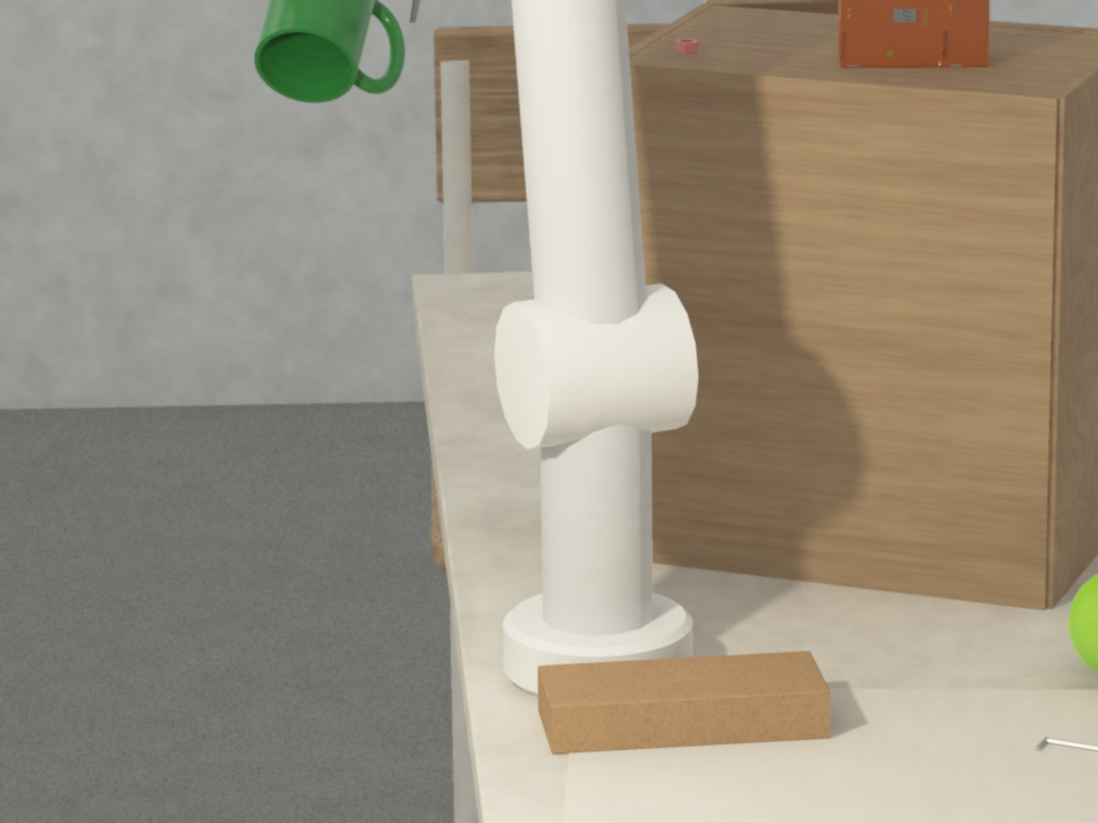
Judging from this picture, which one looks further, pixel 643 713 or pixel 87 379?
pixel 87 379

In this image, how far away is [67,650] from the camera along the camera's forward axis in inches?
202.60

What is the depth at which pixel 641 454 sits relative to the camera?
2567 millimetres

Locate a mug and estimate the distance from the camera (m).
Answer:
(324, 48), 2.928 m

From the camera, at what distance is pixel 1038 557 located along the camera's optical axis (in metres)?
2.71

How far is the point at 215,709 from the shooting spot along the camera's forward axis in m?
4.97

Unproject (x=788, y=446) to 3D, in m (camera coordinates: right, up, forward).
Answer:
(0.147, -0.022, 2.751)

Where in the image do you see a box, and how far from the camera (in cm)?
(683, 701), 250.7 cm

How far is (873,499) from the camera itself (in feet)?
8.99

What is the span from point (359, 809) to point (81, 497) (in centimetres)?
109.7

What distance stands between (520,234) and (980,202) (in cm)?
331.9

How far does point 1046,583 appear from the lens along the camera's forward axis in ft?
8.91

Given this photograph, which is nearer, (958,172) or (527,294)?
(958,172)

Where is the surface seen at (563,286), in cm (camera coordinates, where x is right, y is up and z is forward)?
(0.8, 7.0, 253.5)

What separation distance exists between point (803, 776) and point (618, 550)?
18.7 cm

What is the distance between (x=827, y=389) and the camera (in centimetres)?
273.0

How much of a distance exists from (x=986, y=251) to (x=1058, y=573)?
8.21 inches

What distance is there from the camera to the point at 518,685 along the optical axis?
8.523 feet

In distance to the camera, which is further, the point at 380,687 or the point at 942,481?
the point at 380,687
